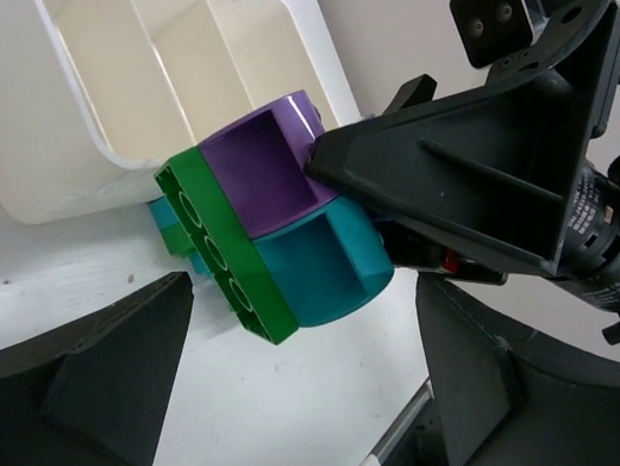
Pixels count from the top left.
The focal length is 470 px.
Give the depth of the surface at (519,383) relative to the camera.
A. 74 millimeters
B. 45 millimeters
A
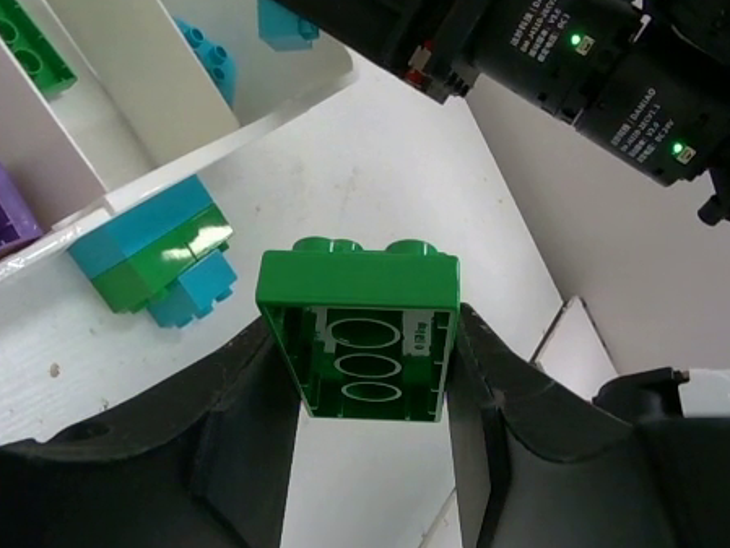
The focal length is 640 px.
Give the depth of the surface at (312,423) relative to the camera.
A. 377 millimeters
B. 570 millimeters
A
